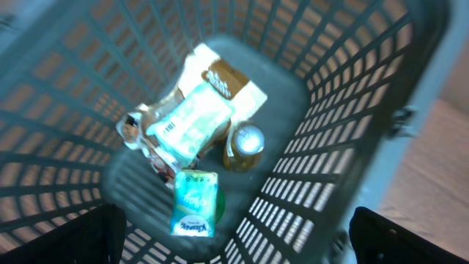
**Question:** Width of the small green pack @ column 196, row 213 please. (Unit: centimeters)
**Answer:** 5.3 centimeters.

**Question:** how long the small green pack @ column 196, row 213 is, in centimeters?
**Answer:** 7.6 centimeters.

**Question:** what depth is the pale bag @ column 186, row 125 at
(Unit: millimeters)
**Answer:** 358 millimeters.

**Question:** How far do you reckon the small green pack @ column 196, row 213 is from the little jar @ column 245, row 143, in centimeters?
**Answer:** 10.4 centimeters.

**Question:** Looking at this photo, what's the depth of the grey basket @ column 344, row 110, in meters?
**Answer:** 0.274 meters.

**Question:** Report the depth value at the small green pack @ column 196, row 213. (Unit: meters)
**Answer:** 0.276 meters.

